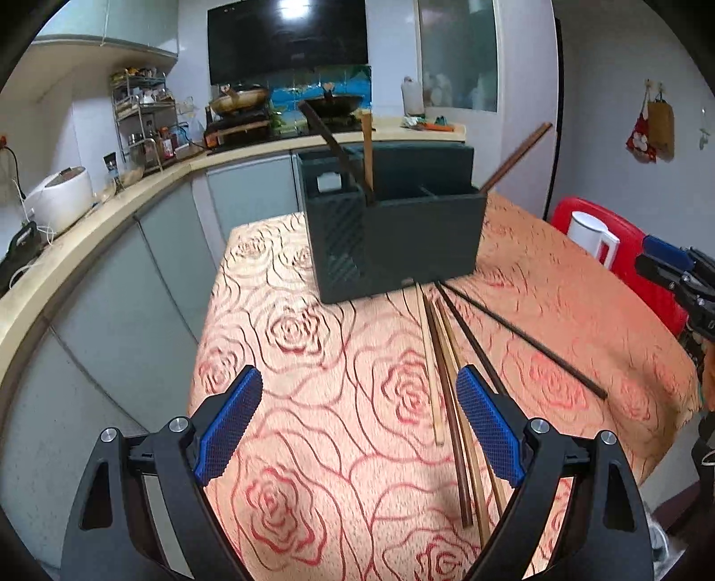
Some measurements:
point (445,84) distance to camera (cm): 102.2
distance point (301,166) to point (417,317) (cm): 19.3
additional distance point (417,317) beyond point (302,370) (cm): 4.7
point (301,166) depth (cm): 21.9
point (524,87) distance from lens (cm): 64.8
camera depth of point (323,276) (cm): 29.3
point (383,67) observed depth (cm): 117.8
